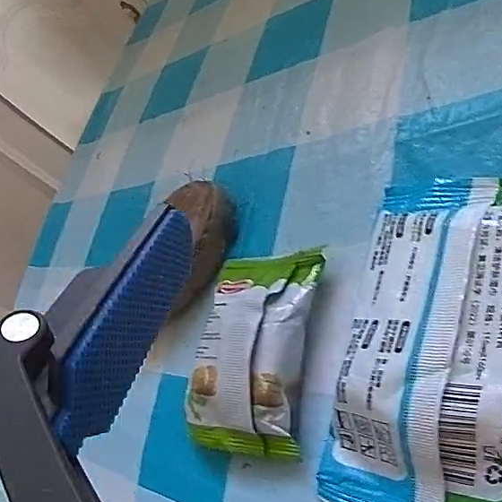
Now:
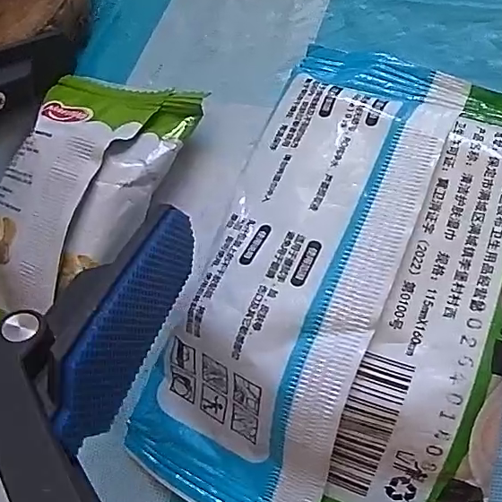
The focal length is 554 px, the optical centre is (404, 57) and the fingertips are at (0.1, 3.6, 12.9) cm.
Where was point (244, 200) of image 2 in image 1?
[360, 308]
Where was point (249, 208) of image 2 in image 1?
[364, 312]
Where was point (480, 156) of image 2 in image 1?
out of view
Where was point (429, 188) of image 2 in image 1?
[472, 264]
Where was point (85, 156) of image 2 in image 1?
[252, 310]
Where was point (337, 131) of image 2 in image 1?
[409, 244]
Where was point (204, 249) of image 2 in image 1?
[341, 345]
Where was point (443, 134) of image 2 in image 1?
[476, 224]
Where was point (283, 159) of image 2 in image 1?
[379, 273]
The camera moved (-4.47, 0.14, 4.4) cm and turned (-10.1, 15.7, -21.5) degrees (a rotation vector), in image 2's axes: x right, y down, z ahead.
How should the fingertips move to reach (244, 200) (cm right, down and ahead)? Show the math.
Match in image 1: (360, 308)
Lens distortion: large, but it has little effect on this depth
Without the rotation = (360, 308) rotated by (10.1, -15.7, 21.5) degrees = (135, 153)
Shift in x = 135 - 244 = -109 px
Pixels from centre = 135 - 404 = -269 px
Depth = (focal length * move right - pixels from centre * move ahead) / shift = (554 * (-4.47) - (-269) * 4.4) / (-109) = (-2476.38 - (-1183.6)) / (-109) = -1292.78 / (-109) = 11.9 cm
Right of the camera ≈ -3.6 cm
Down from the camera ≈ 3.2 cm
Offset = (right, down, depth) - fingertips = (-3.6, 3.2, 11.9) - (0.1, 3.6, 12.9) = (-3.7, -0.4, -1.0) cm
Between the fingers? maybe
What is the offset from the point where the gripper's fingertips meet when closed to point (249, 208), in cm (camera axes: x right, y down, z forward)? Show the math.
Match in image 1: (364, 312)
Lens distortion: large, but it has little effect on this depth
Without the rotation = (364, 312) rotated by (10.1, -15.7, 21.5) degrees = (138, 157)
Shift in x = 138 - 249 = -111 px
Pixels from centre = 138 - 404 = -266 px
Depth = (focal length * move right - pixels from centre * move ahead) / shift = (554 * (-4.47) - (-266) * 4.4) / (-111) = (-2476.38 - (-1170.4)) / (-111) = -1305.98 / (-111) = 11.8 cm
Right of the camera ≈ -3.5 cm
Down from the camera ≈ 3.4 cm
Offset = (right, down, depth) - fingertips = (-3.5, 3.4, 11.8) - (0.1, 3.6, 12.9) = (-3.6, -0.2, -1.1) cm
Between the fingers? maybe
